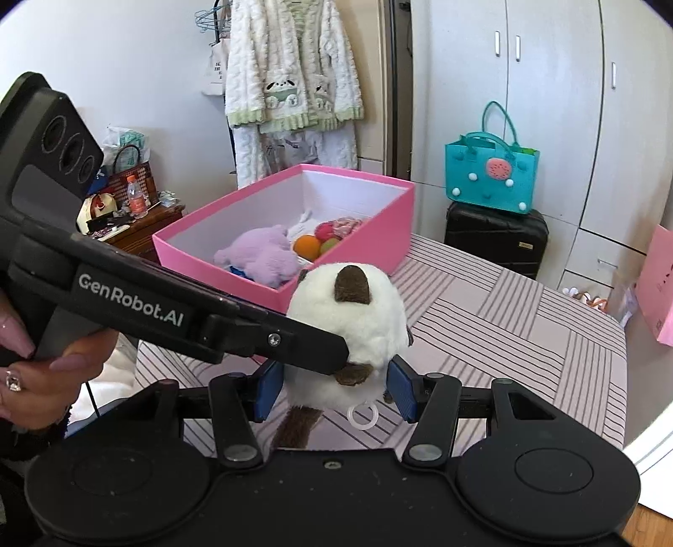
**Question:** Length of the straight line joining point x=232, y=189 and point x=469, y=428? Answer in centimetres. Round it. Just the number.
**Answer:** 171

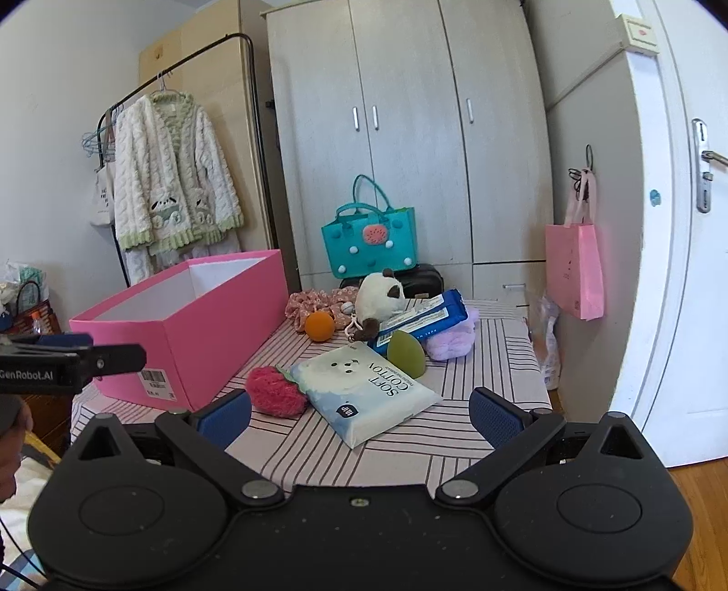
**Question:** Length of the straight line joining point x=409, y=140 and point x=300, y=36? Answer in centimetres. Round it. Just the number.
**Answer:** 64

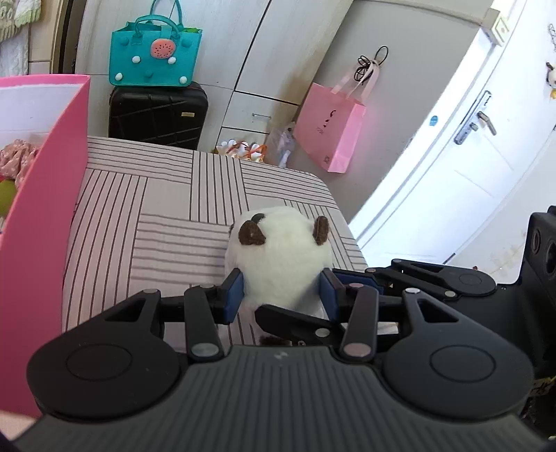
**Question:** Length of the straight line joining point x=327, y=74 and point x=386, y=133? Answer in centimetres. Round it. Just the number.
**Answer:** 49

